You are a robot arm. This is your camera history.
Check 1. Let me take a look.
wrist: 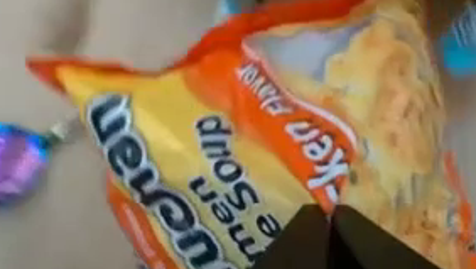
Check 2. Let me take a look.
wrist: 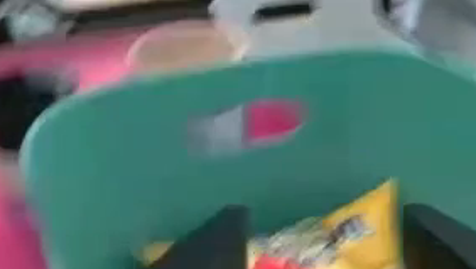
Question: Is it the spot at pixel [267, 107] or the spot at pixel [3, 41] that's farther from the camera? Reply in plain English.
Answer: Between the spot at pixel [267, 107] and the spot at pixel [3, 41], the object deeper in the scene is the spot at pixel [3, 41].

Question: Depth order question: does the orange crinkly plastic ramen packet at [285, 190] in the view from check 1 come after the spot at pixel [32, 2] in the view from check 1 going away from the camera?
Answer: No

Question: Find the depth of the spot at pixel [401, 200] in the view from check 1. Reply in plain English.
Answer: The spot at pixel [401, 200] in the view from check 1 is at a depth of 11.8 centimeters.

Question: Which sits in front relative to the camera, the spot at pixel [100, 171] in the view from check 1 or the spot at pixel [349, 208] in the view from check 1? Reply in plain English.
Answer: Of the spot at pixel [349, 208] in the view from check 1 and the spot at pixel [100, 171] in the view from check 1, the one nearer the lens is the spot at pixel [349, 208] in the view from check 1.

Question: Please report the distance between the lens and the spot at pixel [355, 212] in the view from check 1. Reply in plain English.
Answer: The camera sees the spot at pixel [355, 212] in the view from check 1 at a depth of 9.9 centimeters.

